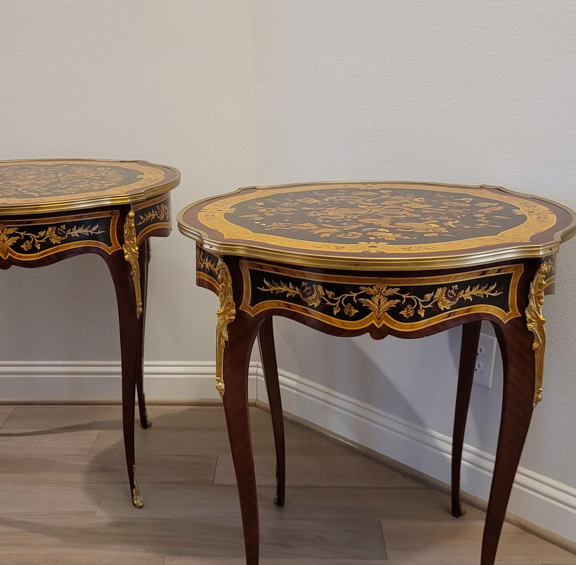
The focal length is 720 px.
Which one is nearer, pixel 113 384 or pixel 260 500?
pixel 260 500

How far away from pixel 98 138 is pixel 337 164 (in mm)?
801

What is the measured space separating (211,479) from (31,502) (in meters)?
0.49

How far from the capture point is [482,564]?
1.40 m

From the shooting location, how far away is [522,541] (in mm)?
1739

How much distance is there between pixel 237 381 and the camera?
1319mm

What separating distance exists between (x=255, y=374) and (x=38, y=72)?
1.24 metres

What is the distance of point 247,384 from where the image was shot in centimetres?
128

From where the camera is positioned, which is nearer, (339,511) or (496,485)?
(496,485)

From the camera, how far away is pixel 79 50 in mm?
2232

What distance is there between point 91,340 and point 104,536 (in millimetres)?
877

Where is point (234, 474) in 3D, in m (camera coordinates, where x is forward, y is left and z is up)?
(2.03, 0.15, -0.55)

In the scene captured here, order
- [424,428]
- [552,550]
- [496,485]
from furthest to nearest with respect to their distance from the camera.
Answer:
[424,428]
[552,550]
[496,485]

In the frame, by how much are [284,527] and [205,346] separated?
85cm

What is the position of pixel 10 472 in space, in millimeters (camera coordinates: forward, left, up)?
(2042, 808, -552)

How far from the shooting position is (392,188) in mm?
1711

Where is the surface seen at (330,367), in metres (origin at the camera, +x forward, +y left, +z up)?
(2.24, -0.13, -0.26)

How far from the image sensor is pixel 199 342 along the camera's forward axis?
8.19 ft

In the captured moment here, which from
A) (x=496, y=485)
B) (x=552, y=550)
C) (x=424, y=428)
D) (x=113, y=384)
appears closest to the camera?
(x=496, y=485)

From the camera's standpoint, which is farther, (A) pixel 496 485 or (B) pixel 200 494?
(B) pixel 200 494

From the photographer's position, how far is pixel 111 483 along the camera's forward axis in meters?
1.98

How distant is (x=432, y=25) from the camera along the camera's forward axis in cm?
178

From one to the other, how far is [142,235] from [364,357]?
31.0 inches
